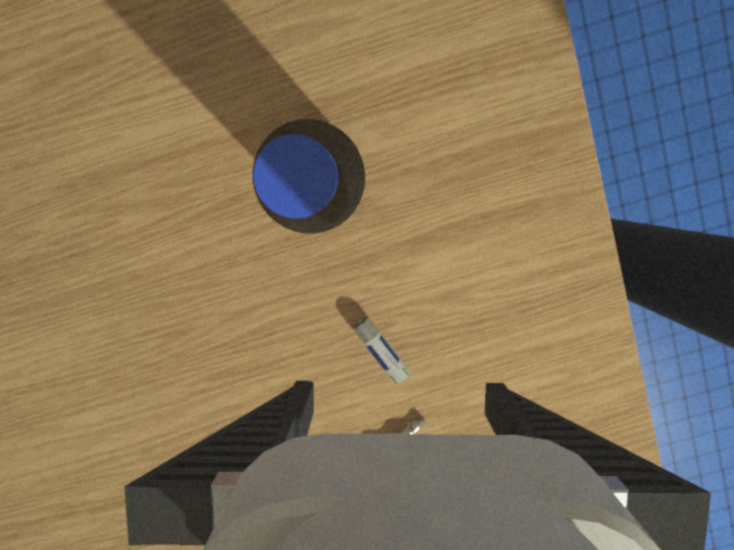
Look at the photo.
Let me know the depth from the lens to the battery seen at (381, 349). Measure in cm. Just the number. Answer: 32.2
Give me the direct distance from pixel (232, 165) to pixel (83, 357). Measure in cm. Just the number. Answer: 17.4
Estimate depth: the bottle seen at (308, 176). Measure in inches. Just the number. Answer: 6.8
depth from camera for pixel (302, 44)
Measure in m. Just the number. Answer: 0.297
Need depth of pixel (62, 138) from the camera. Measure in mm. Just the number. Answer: 308
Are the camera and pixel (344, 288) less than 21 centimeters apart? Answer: nope
